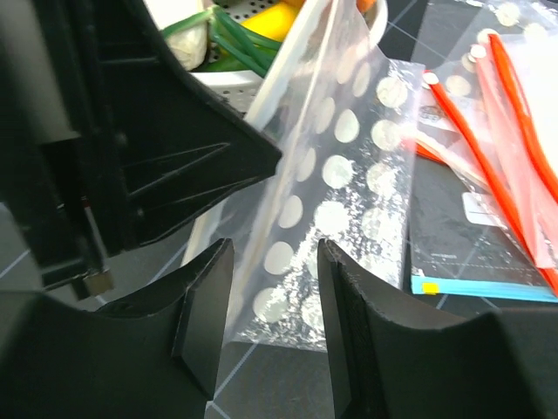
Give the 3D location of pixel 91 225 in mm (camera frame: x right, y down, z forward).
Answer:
(-59, 5, 105)

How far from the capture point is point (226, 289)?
13.4 centimetres

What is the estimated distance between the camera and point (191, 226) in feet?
1.04

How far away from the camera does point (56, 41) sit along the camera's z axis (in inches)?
2.60

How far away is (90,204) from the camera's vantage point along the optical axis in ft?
0.32

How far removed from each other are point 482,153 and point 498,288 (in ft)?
0.43

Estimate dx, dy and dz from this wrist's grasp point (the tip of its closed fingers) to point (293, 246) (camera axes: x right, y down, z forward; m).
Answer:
(0.014, 0.015, 0.152)

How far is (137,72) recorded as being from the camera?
95 mm

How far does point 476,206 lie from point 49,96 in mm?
357

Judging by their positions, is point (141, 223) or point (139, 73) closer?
point (139, 73)

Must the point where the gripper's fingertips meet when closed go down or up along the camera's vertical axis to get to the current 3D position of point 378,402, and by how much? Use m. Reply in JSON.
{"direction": "down", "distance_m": 0.020}

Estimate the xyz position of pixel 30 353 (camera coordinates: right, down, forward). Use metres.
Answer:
(-0.026, 0.015, 0.035)

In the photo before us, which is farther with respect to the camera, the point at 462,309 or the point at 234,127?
the point at 462,309

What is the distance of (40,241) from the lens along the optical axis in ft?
0.28

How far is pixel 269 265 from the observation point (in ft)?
0.96

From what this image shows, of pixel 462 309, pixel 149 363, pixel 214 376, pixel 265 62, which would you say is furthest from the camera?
pixel 462 309

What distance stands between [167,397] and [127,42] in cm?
8.6

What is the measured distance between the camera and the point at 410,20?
40.7 centimetres

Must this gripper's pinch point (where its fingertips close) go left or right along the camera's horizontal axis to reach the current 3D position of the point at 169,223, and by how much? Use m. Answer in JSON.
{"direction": "left", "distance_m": 0.039}

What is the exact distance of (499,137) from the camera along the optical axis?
35.3 cm

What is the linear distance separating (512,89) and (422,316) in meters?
0.39

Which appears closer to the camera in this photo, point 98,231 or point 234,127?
point 98,231

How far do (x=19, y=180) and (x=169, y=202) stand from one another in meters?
0.06

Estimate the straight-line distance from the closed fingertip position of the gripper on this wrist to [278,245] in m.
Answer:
0.15

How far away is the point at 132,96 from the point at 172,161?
27mm

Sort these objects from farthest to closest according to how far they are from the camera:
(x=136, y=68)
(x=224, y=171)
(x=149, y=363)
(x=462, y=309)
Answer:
(x=462, y=309), (x=224, y=171), (x=136, y=68), (x=149, y=363)

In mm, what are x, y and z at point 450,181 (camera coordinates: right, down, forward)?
(171, -28, 341)
